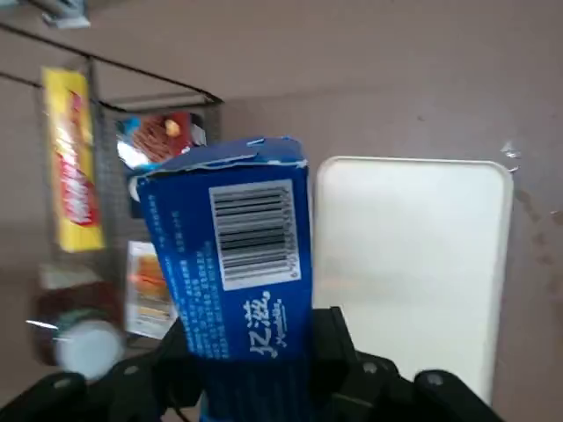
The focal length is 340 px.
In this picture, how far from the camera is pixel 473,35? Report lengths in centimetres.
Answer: Depth: 45.4 centimetres.
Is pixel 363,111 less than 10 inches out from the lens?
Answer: No.
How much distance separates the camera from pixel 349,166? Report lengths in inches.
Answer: It's 19.7 inches away.
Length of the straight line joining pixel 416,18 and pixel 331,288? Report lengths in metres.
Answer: About 0.404 metres apart.
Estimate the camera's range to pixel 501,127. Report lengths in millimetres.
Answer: Close to 457 millimetres.
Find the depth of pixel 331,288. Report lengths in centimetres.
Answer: The depth is 52.3 centimetres.
